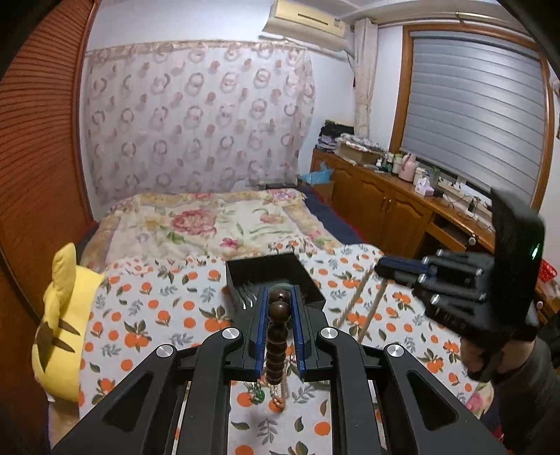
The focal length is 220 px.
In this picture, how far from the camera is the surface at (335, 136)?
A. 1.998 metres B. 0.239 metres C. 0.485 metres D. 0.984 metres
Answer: A
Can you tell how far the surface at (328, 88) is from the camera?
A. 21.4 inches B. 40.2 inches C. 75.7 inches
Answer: C
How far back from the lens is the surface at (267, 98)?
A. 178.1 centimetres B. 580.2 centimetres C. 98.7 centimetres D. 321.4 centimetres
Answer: A
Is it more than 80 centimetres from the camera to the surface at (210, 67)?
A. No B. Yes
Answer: B
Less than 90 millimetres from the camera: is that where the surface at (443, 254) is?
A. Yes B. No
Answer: B
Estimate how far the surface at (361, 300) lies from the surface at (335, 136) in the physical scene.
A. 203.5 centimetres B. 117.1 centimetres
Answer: A
